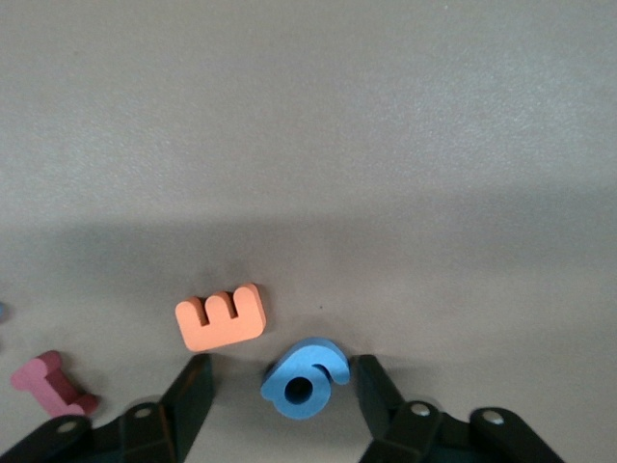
What depth would a depth sensor at the camera report for the blue letter @ x=304, y=379? Tell me briefly.
Answer: About 15.1 cm.
Estimate the real-world distance between the blue letter @ x=304, y=379 and the surface at x=215, y=61. Tell me briefly.
Answer: 12.8 cm
Say the depth of the surface at x=124, y=15. Tell me briefly.
Answer: About 13.7 cm from the camera.
What is the distance between the camera and the surface at x=258, y=368? Tell me briefly.
Answer: I'd estimate 15.1 cm.
For this image, determine the depth of the surface at x=306, y=354. Tell me briefly.
Answer: Its depth is about 14.2 cm.
How far away does the surface at x=451, y=72 sit from the point where this was shot? Tell me briefly.
Answer: Its depth is about 13.5 cm.
Not the pixel distance, the real one: how far is the surface at x=306, y=354 from the surface at x=470, y=122? Tell me briefly.
Answer: Estimated: 10.6 cm.
Need depth of the surface at x=215, y=61 from the camera. Tell me briefly.
Answer: It's 13.8 cm away.
